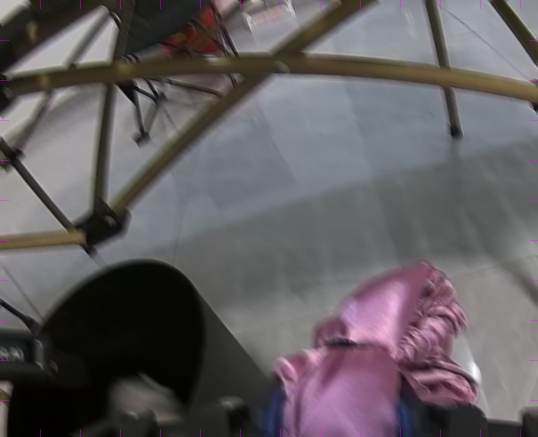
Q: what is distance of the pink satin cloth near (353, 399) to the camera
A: roughly 10.6 cm
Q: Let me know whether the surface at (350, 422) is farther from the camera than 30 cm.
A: no
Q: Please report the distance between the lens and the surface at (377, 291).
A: roughly 14.9 cm
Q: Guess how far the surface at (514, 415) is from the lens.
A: roughly 38.3 cm
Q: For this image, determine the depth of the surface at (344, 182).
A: roughly 77.7 cm
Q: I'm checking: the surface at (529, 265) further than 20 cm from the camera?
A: yes
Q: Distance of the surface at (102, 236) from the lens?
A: roughly 36.2 cm
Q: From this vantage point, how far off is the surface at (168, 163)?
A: roughly 32.9 cm
